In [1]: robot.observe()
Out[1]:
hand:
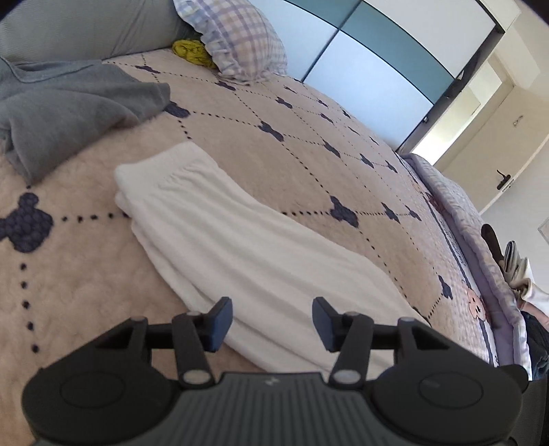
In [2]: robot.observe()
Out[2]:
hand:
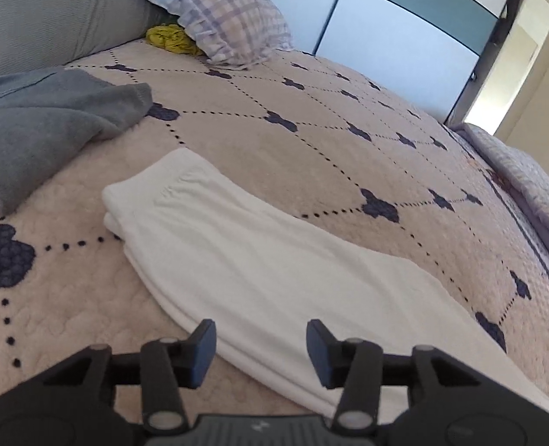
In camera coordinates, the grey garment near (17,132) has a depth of 215 millimetres.
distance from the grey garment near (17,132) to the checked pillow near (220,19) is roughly 600 millimetres
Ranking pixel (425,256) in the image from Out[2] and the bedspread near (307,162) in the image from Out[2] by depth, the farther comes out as the bedspread near (307,162) in the image from Out[2].
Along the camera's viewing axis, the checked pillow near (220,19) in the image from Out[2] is 650 millimetres out.
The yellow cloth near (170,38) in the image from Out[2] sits 682 millimetres from the camera.
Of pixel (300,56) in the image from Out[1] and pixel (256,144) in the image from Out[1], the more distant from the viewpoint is pixel (300,56) in the image from Out[1].
